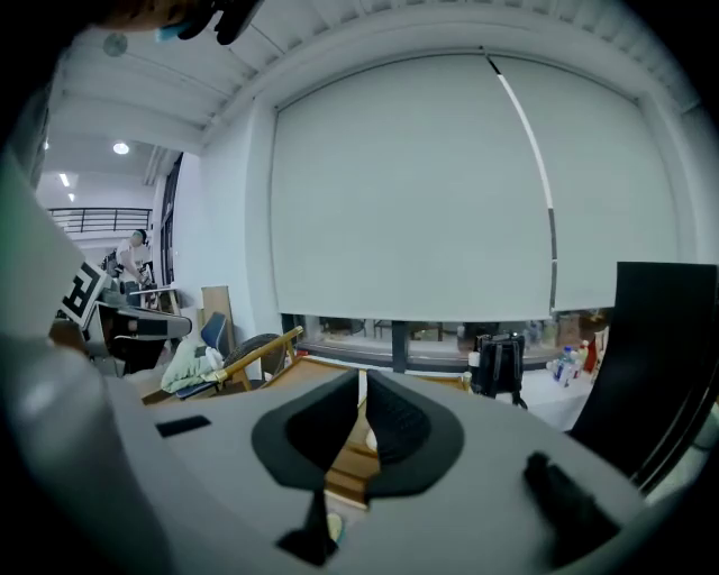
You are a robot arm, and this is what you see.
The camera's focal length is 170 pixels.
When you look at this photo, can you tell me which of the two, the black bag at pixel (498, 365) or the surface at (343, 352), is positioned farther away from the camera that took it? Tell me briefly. I think the surface at (343, 352).
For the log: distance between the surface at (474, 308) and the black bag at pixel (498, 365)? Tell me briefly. About 29.9 centimetres, straight-line.
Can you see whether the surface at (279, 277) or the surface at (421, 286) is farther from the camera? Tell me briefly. Farther: the surface at (279, 277)
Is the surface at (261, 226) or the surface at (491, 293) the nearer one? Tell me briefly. The surface at (491, 293) is nearer.
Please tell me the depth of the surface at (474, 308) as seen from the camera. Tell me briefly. About 75.2 centimetres.
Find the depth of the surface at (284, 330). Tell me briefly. About 130.4 centimetres from the camera.
